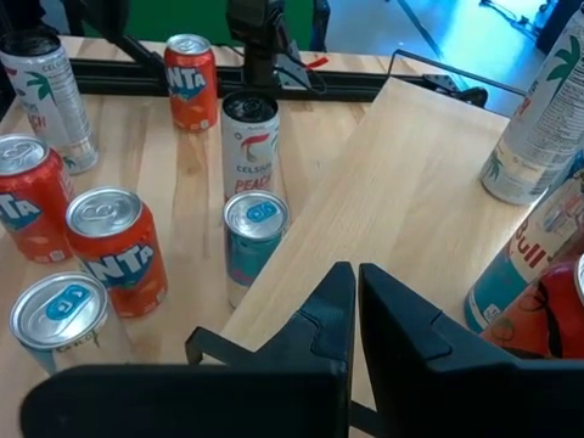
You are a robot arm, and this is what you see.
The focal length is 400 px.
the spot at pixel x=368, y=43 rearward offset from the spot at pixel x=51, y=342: 266.0 cm.
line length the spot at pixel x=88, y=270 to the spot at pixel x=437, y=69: 77.6 cm.
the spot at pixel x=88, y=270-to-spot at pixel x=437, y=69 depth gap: 49.3 cm.
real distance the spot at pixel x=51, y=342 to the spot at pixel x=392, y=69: 76.2 cm.
